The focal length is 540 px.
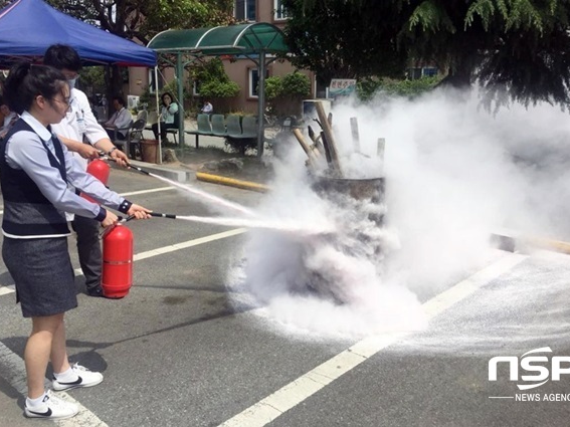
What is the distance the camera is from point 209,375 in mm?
3196

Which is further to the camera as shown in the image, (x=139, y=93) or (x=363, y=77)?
(x=139, y=93)

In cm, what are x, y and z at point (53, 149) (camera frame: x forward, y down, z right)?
(267, -32, -115)

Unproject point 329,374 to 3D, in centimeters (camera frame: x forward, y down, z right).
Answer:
(322, 97, 27)

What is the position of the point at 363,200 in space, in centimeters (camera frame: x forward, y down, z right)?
(390, -10, 57)

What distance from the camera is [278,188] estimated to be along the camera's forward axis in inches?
176

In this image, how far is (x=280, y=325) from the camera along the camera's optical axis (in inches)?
152

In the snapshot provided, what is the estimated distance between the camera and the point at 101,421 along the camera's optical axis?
277 centimetres

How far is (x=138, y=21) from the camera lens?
1499 cm

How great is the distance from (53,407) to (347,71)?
775 centimetres

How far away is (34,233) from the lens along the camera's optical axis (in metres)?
2.58

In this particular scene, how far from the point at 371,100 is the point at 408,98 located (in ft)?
1.89

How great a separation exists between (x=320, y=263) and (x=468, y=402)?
1.45 m

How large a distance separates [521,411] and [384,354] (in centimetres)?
87

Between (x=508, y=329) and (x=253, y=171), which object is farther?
(x=253, y=171)

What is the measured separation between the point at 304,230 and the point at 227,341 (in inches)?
37.9

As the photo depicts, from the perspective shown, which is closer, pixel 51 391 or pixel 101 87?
pixel 51 391

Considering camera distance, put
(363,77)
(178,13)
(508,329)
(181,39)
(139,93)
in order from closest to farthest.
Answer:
(508,329) < (363,77) < (181,39) < (178,13) < (139,93)

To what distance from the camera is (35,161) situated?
2496 mm

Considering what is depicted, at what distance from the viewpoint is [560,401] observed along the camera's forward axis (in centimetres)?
298

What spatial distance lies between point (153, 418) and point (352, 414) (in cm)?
104

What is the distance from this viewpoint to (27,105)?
103 inches

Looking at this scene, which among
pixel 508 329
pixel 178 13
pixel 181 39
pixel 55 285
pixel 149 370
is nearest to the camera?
pixel 55 285
